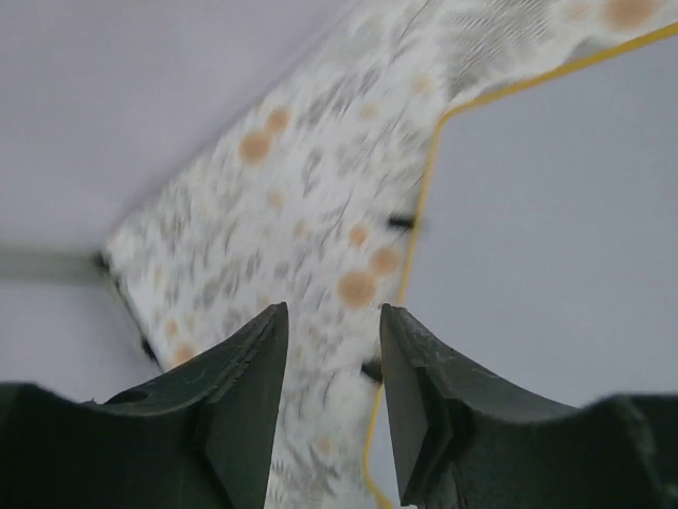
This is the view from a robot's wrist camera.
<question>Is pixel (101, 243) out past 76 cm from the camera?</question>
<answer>No.</answer>
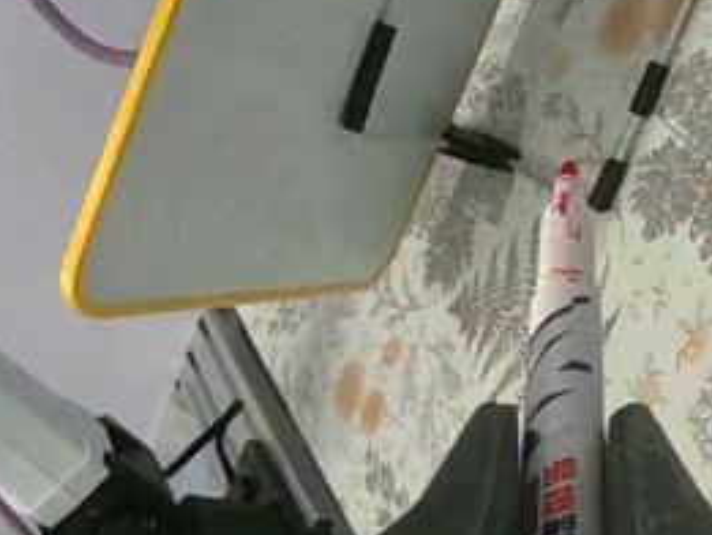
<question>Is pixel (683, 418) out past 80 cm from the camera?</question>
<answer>No.</answer>
